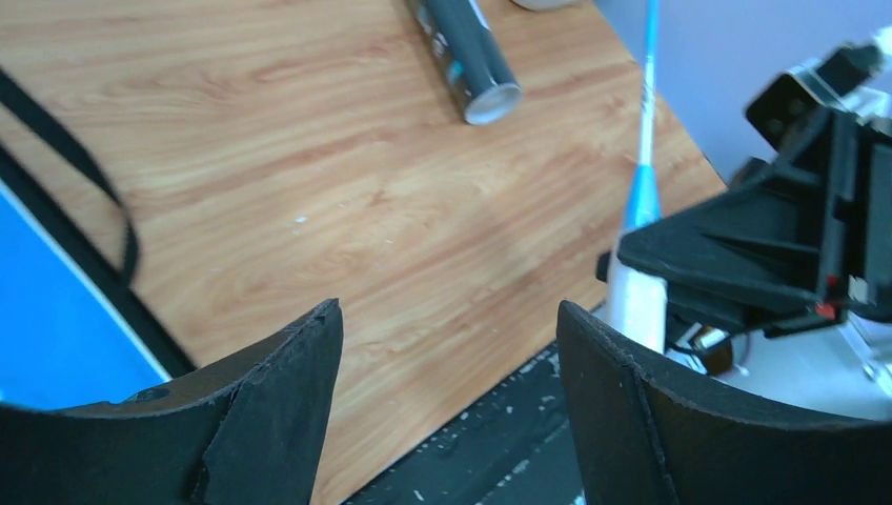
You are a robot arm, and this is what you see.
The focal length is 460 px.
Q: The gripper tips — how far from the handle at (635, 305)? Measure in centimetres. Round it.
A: 10 cm.
